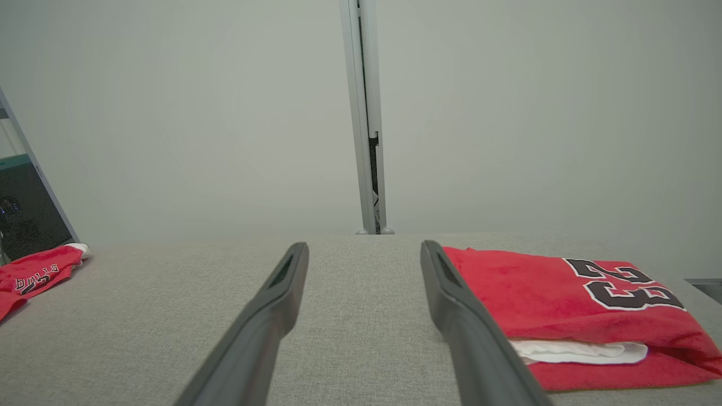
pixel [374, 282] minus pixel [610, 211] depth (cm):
-34
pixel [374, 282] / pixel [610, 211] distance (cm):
71
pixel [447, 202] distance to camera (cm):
73
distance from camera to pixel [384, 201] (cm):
75
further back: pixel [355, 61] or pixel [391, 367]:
pixel [355, 61]
